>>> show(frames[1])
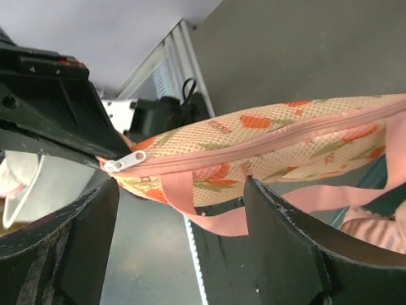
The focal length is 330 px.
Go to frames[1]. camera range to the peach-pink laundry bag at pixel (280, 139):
0.212m.
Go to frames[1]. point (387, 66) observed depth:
0.396m.
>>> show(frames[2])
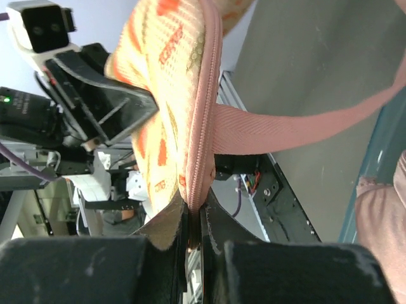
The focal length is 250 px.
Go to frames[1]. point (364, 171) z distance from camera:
0.385m.
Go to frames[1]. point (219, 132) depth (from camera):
0.212m.
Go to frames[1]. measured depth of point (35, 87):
0.217m.
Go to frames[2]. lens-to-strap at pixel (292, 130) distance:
0.123m.
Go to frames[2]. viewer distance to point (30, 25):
0.234m.
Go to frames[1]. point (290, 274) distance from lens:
0.090m.
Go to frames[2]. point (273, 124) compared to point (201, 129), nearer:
Point (201, 129).
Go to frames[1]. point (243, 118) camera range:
0.218m.
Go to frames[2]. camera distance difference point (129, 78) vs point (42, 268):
0.174m.
